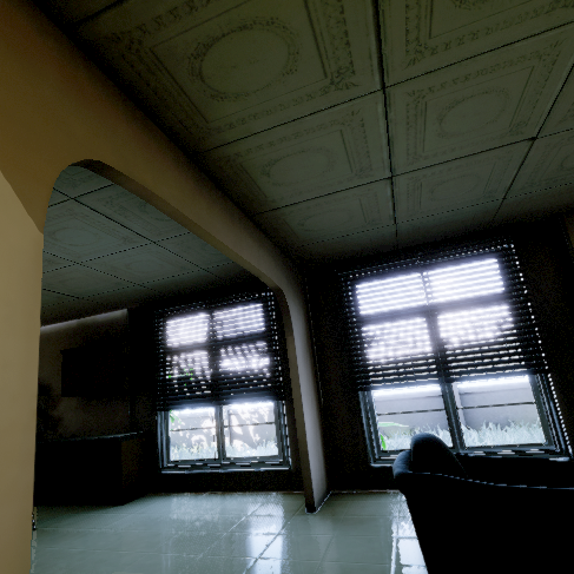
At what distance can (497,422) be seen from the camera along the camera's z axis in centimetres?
961

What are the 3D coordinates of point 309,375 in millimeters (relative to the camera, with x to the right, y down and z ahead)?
(260, 1080, 4583)

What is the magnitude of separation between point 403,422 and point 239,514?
7.36 metres

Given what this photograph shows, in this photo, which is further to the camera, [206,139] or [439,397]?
[439,397]

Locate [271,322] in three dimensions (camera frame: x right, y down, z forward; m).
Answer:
(-0.23, 0.50, 5.22)

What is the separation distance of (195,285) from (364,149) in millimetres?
3292

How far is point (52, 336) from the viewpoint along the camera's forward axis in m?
6.38

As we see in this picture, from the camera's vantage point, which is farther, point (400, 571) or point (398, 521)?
point (398, 521)

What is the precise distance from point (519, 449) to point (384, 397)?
648cm

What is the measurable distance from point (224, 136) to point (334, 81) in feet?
2.38

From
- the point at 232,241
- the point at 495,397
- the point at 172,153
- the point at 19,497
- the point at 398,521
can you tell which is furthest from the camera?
the point at 495,397

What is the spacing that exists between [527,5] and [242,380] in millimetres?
4487

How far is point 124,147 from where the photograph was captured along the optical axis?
73.5 inches

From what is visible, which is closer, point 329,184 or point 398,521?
point 329,184

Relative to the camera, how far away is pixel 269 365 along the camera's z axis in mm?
5066

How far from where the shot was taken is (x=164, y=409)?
5.35 m

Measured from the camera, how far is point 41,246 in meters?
1.28

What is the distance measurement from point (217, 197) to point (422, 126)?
1.50 meters

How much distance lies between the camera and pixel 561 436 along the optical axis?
402 cm

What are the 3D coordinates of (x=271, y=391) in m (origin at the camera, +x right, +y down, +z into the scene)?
(-0.22, 1.40, 4.97)

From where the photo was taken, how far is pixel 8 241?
1.16 metres

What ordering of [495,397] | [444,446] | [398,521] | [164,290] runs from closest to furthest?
[444,446] → [398,521] → [164,290] → [495,397]

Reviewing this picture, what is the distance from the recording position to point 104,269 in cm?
426
